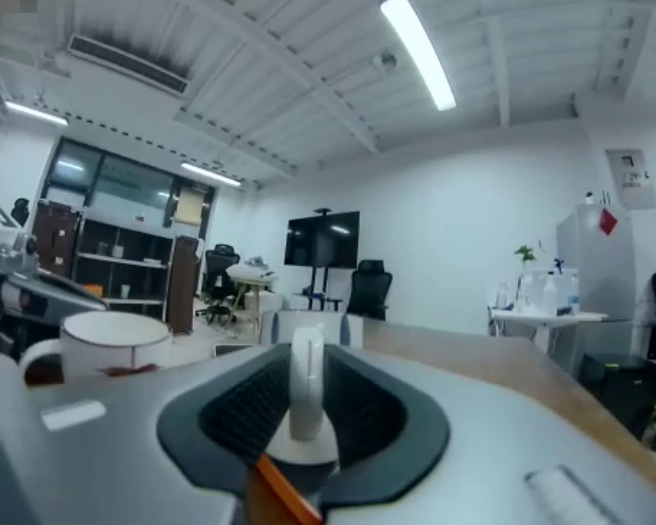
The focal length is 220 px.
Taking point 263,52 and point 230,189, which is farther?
point 230,189

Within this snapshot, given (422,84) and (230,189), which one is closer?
(422,84)

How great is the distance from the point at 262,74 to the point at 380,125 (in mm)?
1650

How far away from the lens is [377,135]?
280.2 centimetres

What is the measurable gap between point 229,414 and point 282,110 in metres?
3.140

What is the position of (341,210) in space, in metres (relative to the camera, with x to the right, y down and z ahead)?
(0.213, -0.781, 3.212)

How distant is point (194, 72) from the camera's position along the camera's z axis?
1.664 metres

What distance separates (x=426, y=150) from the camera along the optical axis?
8.256 feet

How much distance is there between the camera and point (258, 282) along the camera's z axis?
8.722 feet

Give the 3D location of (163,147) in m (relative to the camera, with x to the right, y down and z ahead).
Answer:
(-3.168, -2.180, 3.140)

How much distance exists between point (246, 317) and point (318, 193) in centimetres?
233.6

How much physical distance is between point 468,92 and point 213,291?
14.424 feet

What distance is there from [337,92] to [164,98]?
201.0 centimetres

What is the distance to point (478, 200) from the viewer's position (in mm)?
2094

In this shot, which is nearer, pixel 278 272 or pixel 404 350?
pixel 404 350

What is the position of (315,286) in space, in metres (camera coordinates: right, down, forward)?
(-0.178, 0.364, 3.197)

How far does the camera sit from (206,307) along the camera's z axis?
3.461 m

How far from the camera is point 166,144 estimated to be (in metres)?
3.064

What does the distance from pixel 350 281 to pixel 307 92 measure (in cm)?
243.0

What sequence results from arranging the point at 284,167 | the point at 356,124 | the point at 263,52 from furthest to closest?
the point at 284,167, the point at 356,124, the point at 263,52

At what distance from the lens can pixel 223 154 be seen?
347.8 cm

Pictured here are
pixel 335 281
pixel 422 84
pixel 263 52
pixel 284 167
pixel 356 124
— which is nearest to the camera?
pixel 263 52

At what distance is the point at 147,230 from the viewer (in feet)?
4.815
